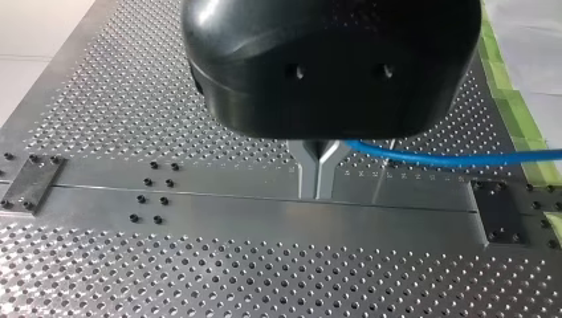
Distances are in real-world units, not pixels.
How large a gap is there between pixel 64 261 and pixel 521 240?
558mm

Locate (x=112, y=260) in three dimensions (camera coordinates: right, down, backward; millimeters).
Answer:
(-206, 106, -481)

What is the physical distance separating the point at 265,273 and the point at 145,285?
0.14 meters

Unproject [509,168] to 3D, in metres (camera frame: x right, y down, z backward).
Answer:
(0.325, -0.004, -0.586)

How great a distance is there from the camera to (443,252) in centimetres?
49.7

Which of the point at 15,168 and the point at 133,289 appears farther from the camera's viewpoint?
the point at 15,168

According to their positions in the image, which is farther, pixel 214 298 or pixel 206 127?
pixel 206 127

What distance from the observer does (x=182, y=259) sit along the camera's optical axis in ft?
1.58

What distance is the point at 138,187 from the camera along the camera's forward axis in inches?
21.75

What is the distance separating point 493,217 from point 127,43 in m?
0.70

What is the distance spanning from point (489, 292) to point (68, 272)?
0.49m

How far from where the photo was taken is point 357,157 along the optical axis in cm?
59.7

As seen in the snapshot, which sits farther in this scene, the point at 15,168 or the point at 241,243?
the point at 15,168

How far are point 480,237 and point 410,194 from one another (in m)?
0.10

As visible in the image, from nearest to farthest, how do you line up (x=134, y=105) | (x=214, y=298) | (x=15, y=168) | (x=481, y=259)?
(x=214, y=298) < (x=481, y=259) < (x=15, y=168) < (x=134, y=105)

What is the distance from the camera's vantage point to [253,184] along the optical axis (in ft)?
1.83

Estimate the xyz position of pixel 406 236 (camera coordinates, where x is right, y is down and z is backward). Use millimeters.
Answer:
(153, 82, -511)

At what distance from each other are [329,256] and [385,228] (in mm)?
85

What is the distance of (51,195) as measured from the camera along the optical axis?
1.774 feet

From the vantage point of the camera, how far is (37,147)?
1.958ft

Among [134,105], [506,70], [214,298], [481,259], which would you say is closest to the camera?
[214,298]

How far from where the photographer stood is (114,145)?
60.3 centimetres

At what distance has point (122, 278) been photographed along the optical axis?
46.7 cm
